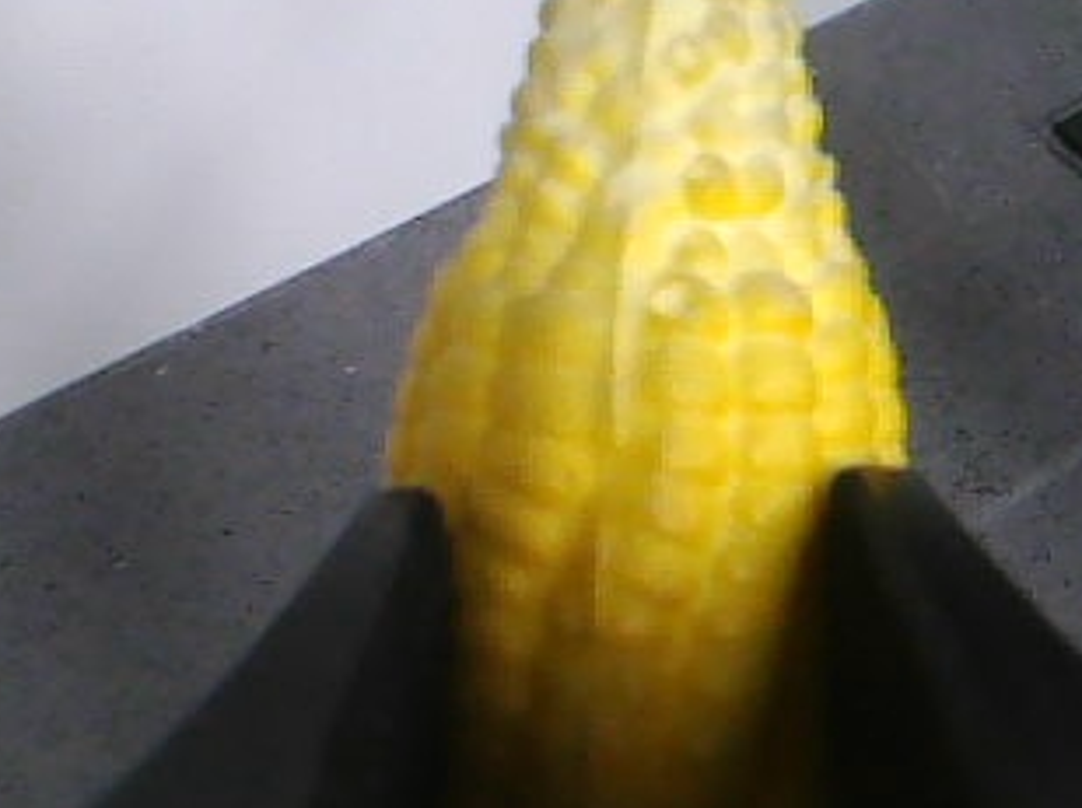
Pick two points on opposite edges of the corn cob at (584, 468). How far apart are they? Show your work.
Physical span ~ 3.0 cm
Edge pixels: (390, 468), (838, 468)
Apparent span = 838 - 390 = 448 px
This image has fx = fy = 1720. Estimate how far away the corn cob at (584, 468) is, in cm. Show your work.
Distance from the camera = focal length * physical span / apparent span = 1720 * 3.0 / 448 = 11.5 cm
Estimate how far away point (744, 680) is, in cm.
8.8
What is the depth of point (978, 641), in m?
0.087
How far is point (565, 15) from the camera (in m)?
0.120
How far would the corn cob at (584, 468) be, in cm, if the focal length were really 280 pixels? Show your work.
Distance from the camera = focal length * physical span / apparent span = 280 * 3.0 / 448 = 1.9 cm
